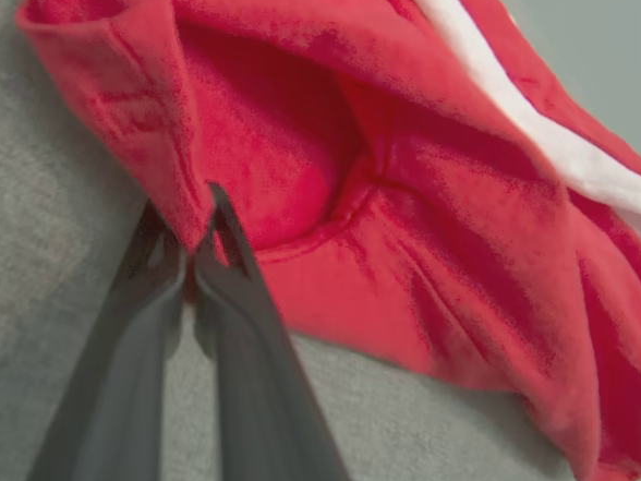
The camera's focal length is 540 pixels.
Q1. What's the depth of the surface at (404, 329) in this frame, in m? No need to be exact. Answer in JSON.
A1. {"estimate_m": 0.15}

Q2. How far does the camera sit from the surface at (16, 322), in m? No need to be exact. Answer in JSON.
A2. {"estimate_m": 0.07}

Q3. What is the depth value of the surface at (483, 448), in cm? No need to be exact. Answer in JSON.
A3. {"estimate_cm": 19}

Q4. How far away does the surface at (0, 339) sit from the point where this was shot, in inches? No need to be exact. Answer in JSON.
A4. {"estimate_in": 3}

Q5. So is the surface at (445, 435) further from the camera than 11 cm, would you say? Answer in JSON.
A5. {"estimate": true}

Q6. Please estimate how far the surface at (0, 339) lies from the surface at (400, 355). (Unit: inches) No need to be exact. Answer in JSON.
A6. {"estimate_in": 4}

